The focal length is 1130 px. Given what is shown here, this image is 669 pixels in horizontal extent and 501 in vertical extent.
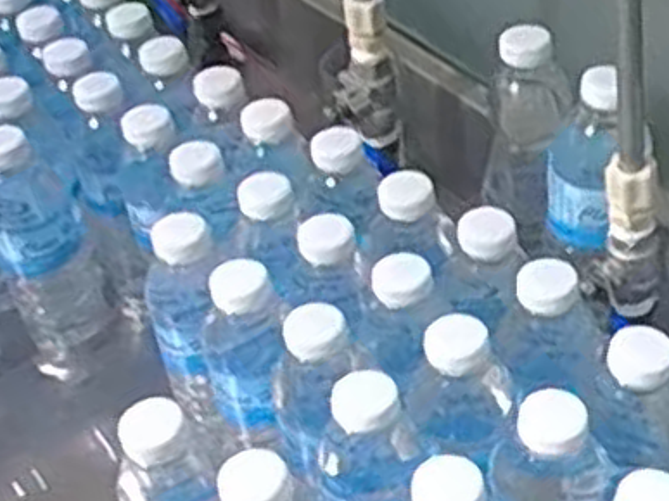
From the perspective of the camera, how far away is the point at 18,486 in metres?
0.772

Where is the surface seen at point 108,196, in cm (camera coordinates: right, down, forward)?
(-15.8, -3.8, 81.1)

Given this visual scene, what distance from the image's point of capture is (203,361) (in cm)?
66.9

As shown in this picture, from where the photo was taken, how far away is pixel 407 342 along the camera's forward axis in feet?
2.008

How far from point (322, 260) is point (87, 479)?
0.857 ft

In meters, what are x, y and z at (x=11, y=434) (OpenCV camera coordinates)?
(-0.225, 0.129, 0.801)

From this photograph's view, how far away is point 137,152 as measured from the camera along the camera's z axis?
2.557 feet

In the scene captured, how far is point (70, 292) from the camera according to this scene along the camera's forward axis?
0.821 m

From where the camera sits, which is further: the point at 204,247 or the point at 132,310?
the point at 132,310

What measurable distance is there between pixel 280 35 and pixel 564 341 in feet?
2.041

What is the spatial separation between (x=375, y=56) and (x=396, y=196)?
0.618 ft

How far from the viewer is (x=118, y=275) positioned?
866 millimetres

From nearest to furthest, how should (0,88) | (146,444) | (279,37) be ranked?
(146,444) → (0,88) → (279,37)

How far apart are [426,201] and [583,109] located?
0.110m

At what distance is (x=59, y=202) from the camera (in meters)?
0.821

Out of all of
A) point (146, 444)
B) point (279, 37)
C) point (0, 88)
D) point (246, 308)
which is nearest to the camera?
point (146, 444)

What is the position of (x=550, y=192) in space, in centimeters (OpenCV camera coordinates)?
(13.8, -3.7, 71.0)

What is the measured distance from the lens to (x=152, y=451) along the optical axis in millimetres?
528

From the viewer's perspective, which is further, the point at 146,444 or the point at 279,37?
the point at 279,37

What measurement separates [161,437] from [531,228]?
32.7cm

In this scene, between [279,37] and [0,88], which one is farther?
[279,37]

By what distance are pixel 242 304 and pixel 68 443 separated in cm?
23.7

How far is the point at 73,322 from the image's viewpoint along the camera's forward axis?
0.832 metres
